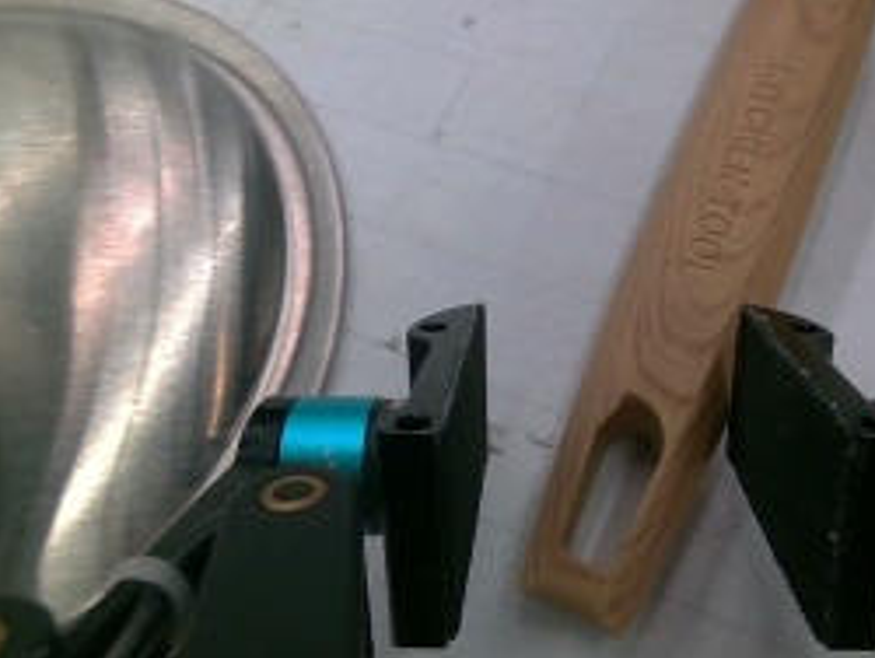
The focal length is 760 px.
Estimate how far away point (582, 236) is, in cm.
13.4
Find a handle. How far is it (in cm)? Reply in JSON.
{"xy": [715, 243], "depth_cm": 11.4}
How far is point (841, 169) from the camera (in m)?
0.137
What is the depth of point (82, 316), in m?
0.128
